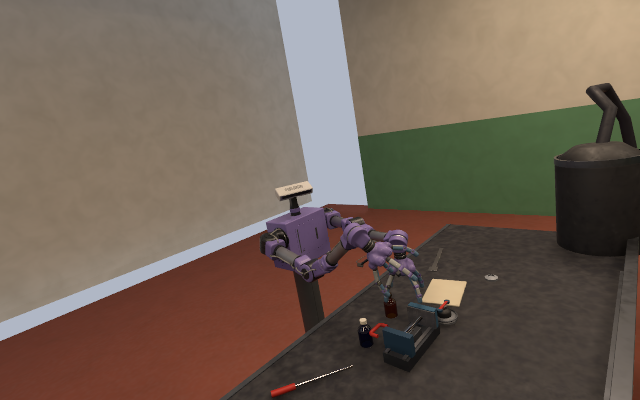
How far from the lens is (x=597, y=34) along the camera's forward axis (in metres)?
4.394

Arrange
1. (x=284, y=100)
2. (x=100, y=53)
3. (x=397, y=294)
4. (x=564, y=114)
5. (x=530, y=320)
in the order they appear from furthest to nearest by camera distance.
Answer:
(x=284, y=100), (x=100, y=53), (x=564, y=114), (x=397, y=294), (x=530, y=320)

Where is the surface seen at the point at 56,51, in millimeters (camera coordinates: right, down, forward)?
(-4079, -2299, 5286)

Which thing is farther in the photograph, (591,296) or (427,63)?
(427,63)

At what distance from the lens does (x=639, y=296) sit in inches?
118.96

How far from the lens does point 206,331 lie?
12.101ft

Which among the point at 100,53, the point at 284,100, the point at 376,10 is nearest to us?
the point at 100,53

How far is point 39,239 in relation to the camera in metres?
5.178

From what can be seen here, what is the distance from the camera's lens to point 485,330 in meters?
1.567

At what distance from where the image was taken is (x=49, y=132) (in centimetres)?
524.2

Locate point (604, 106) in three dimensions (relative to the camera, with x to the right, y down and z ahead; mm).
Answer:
(1787, -587, 2144)

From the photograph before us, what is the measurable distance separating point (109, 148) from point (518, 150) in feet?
22.044

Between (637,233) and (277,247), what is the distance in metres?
2.083

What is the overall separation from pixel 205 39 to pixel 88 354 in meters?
6.038

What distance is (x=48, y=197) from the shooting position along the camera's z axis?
5247mm

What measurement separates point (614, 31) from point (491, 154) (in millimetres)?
2099

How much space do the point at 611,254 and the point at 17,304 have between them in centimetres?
695.4

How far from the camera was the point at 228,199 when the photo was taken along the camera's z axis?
7529mm

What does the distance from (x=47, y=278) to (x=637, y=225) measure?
6.947m

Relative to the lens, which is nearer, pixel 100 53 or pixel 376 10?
pixel 100 53

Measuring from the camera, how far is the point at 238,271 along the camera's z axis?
5.240 m

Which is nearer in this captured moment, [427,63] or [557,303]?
[557,303]

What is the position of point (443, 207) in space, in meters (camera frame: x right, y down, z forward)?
(2.324, 0.141, 6.426)
